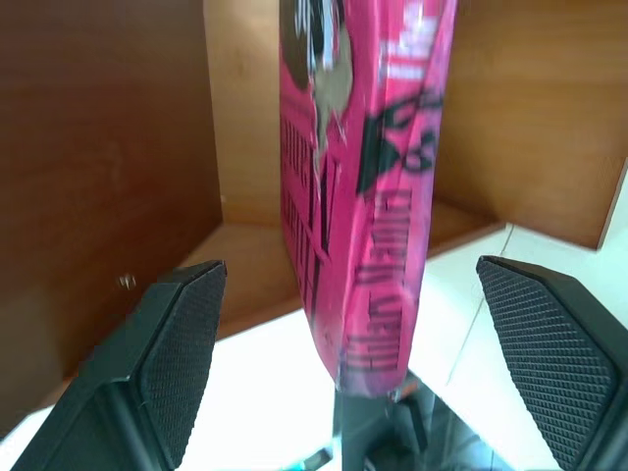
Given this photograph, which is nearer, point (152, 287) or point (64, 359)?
point (152, 287)

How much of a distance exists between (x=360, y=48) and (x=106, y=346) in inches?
3.67

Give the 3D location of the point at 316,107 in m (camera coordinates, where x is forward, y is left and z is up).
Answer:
(0.150, -0.001, 0.050)

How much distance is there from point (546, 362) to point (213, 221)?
0.275 meters

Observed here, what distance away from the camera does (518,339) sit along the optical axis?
0.286 ft

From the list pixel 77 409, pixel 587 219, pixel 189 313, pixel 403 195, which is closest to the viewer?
pixel 77 409

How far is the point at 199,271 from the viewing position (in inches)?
3.53

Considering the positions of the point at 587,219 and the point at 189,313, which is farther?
the point at 587,219

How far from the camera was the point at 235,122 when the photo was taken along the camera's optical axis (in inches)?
12.01

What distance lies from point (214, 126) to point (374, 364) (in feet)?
0.787

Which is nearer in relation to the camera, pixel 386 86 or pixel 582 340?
pixel 582 340

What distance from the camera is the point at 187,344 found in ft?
0.253

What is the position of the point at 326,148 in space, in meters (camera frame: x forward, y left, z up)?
(0.140, -0.004, 0.032)

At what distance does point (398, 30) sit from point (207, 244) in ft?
0.769

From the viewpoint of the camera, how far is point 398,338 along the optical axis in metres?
0.134

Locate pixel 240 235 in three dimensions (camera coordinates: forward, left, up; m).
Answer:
(0.314, 0.059, 0.002)

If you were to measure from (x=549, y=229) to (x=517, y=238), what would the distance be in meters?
0.027

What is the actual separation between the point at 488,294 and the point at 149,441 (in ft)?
0.279

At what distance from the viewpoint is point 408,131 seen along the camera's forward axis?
10.7 cm

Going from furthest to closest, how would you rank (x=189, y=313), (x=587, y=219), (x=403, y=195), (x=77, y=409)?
(x=587, y=219) > (x=403, y=195) > (x=189, y=313) > (x=77, y=409)

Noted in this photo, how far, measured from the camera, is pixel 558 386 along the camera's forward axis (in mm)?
74

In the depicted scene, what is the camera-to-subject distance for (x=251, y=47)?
11.08 inches

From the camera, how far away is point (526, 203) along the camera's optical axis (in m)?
0.292
